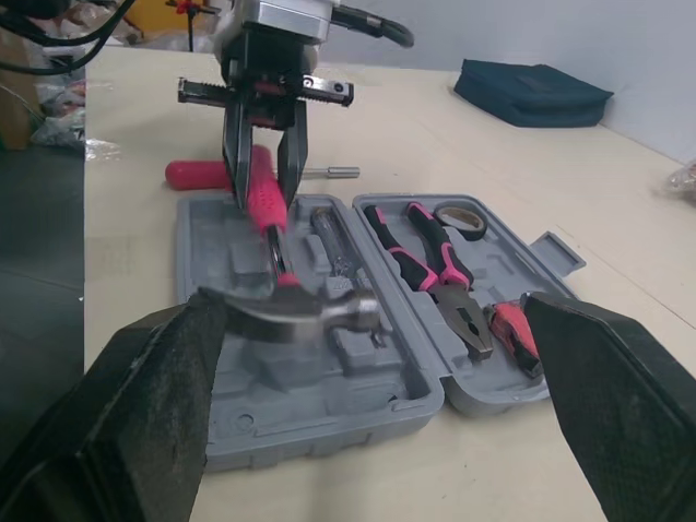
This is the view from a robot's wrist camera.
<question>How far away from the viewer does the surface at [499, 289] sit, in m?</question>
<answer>0.305</answer>
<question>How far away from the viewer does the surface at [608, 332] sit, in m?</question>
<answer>0.071</answer>
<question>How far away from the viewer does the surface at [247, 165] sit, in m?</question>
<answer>0.261</answer>
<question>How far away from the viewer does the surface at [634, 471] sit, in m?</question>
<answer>0.064</answer>
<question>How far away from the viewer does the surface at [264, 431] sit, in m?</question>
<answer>0.189</answer>
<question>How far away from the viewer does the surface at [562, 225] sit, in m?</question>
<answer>0.424</answer>
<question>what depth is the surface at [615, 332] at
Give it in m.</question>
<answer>0.070</answer>
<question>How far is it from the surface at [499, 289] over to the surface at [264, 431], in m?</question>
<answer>0.192</answer>
